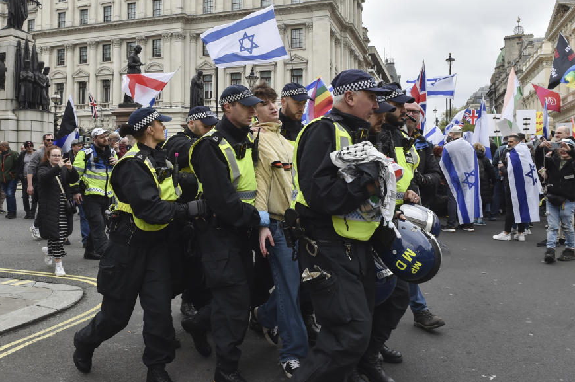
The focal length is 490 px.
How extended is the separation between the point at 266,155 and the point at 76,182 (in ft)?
14.8

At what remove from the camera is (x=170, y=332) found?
337 cm

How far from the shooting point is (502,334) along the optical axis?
4487 millimetres

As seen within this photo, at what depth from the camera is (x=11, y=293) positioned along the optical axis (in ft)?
18.5

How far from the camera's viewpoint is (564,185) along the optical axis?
7.53 metres

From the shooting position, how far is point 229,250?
3.37 m

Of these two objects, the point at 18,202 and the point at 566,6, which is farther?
the point at 566,6

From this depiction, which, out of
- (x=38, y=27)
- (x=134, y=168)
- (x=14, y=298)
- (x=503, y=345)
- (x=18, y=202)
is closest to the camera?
(x=134, y=168)

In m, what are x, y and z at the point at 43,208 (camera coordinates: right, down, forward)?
(-3.42, 0.25, 6.94)

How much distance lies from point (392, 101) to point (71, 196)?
610cm

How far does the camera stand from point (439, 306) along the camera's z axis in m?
5.39

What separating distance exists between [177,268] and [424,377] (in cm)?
200

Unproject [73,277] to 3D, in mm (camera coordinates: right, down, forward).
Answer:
(-2897, 1167, 6664)

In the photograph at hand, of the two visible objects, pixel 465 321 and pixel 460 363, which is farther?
pixel 465 321

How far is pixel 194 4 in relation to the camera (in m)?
57.3

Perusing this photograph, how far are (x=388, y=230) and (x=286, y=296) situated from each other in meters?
1.03

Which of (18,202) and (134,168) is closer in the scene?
(134,168)

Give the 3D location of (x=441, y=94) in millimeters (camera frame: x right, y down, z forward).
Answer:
(4083, -2559, 13147)

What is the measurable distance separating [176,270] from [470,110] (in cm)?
1846

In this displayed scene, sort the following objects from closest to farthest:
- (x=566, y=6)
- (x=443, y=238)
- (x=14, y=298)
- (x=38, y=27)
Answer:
1. (x=14, y=298)
2. (x=443, y=238)
3. (x=566, y=6)
4. (x=38, y=27)

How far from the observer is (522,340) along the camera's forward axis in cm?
431

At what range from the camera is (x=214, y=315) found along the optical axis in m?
3.37

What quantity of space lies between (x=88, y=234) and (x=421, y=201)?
5844 millimetres
